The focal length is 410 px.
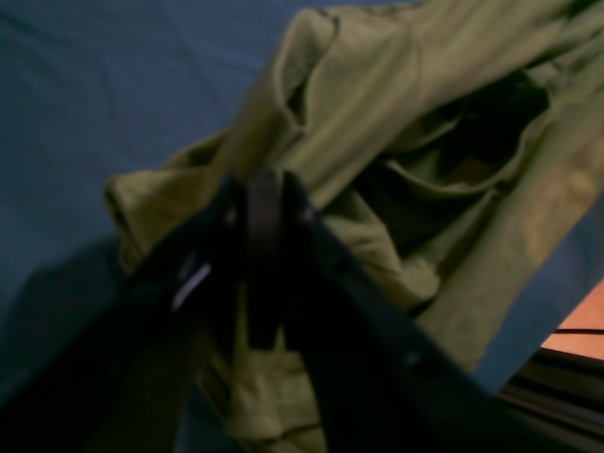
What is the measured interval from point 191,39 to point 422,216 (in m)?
0.147

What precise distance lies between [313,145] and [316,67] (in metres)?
0.026

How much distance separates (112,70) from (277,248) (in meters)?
0.145

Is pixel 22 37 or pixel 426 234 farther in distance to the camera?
pixel 426 234

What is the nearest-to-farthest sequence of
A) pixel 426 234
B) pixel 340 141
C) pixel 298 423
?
pixel 340 141 < pixel 298 423 < pixel 426 234

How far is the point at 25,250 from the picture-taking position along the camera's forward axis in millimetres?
168

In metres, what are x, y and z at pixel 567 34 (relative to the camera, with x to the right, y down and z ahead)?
(0.147, -0.107, 0.247)

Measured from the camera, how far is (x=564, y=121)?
25.0cm

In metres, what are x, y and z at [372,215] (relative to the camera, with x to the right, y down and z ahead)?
(0.032, -0.005, 0.196)

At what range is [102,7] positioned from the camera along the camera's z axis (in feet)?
0.617

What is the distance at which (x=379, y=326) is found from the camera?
68mm

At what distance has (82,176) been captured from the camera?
17.9 cm

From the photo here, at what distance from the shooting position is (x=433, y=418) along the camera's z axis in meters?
0.054

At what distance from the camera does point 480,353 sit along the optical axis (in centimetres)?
22.1

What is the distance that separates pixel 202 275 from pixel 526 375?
1.176ft

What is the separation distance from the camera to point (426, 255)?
219mm

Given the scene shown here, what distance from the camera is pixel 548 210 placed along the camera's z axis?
24.4cm

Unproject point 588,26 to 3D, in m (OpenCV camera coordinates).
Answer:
(0.163, -0.114, 0.254)

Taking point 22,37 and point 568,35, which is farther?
point 568,35

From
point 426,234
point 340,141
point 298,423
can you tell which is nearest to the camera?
point 340,141

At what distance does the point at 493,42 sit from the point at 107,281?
21.5 cm

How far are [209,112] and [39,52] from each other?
0.263ft

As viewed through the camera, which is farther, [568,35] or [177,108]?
[568,35]
